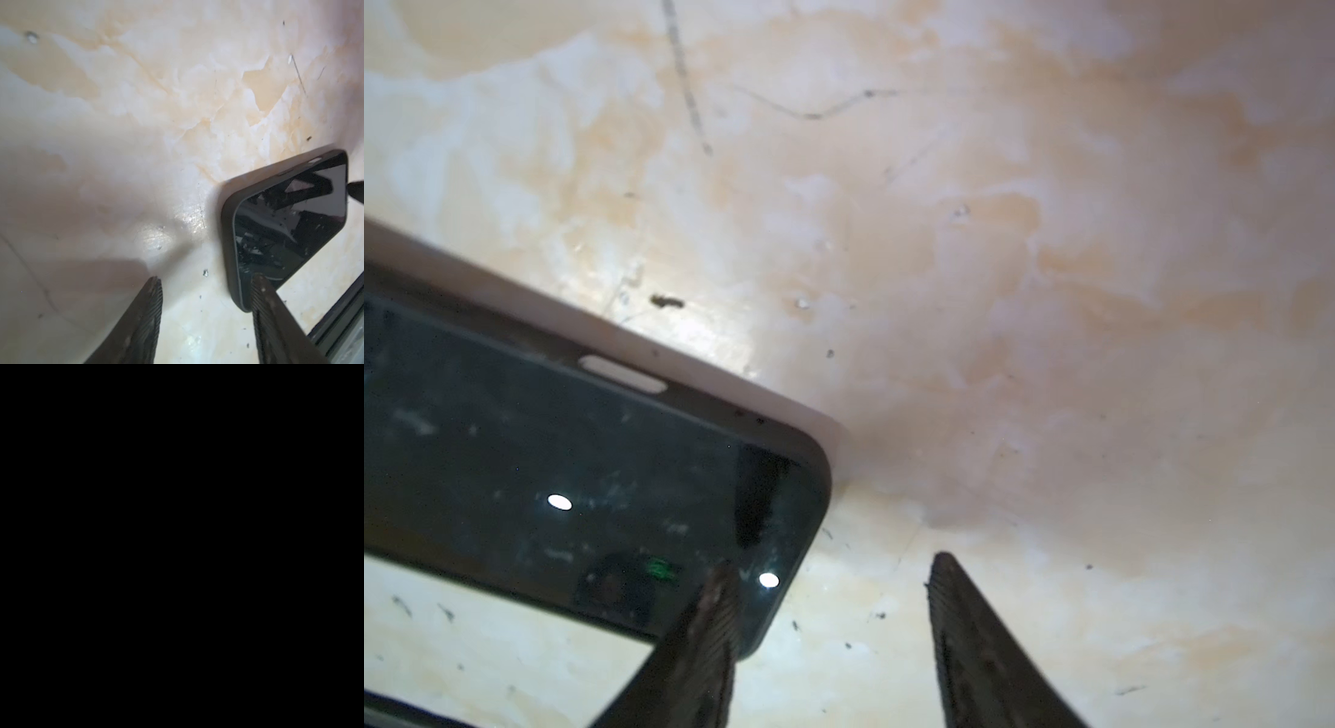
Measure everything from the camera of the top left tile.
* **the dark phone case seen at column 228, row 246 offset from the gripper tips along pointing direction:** 2.7 centimeters
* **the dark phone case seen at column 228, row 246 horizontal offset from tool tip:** 1.5 centimeters right
